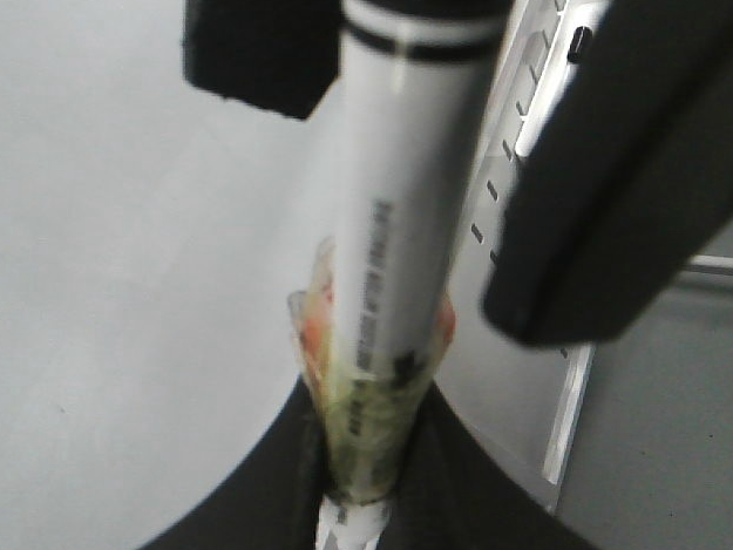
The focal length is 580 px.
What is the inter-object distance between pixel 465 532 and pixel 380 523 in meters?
0.054

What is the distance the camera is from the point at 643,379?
40.71 inches

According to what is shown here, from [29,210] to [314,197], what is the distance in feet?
0.423

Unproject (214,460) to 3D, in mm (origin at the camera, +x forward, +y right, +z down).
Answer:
(260, -67, 81)

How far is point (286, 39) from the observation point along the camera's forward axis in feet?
0.276

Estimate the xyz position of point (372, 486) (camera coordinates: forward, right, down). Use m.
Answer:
(0.105, 0.001, 0.037)

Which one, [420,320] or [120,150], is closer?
[420,320]

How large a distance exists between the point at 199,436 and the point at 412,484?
0.595ft

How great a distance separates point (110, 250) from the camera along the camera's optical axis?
0.209m

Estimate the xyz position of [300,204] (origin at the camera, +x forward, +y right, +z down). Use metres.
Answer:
(0.278, -0.032, -0.034)

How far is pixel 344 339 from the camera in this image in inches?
3.22

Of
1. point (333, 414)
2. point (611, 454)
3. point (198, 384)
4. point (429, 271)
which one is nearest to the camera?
point (429, 271)

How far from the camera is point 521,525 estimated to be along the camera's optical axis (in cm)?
6.8

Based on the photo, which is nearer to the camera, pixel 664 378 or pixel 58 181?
pixel 58 181

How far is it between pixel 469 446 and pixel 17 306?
163 mm

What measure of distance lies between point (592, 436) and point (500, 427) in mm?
585

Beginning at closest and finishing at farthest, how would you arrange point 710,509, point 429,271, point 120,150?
point 429,271 < point 120,150 < point 710,509

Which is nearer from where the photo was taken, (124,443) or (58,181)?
(58,181)

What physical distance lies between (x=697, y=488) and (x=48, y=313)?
99.2 cm

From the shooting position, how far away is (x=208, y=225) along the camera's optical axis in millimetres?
240

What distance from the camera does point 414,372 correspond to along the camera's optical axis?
0.087 meters

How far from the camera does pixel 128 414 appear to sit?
0.735 feet

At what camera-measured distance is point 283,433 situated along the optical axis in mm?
88
